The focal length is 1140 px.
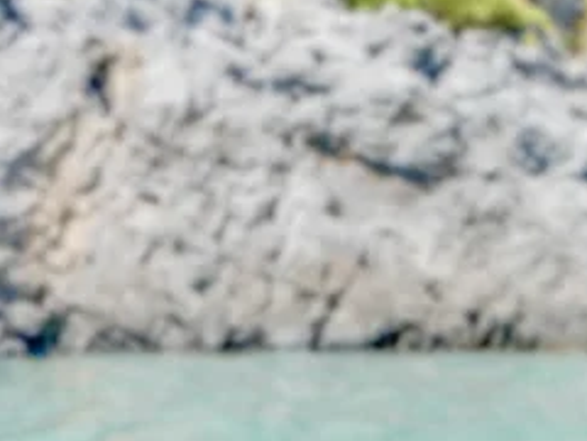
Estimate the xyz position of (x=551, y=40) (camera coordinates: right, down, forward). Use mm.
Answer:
(4973, -3482, 22225)

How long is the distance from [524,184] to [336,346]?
3884 millimetres

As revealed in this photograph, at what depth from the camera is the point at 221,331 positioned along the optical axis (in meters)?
14.1

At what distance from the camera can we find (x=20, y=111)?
49.1 feet

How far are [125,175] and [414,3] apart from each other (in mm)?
7863

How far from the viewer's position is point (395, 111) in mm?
16111

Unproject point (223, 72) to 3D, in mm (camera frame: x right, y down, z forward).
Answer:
(-983, -2085, 15980)

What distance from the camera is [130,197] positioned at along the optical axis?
48.2ft

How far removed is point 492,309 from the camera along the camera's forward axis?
15.0m

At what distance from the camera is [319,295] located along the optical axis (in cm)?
1453

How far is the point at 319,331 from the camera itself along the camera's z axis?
14.4 m

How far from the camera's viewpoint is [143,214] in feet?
48.0

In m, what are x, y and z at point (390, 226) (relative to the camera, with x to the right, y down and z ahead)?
(1.27, 0.07, 15.25)

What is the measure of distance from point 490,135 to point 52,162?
6.33 meters

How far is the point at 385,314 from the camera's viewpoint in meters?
14.6

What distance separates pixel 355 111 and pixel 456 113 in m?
1.60

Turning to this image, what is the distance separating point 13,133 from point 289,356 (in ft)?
15.5

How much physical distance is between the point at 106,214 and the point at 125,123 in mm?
1353
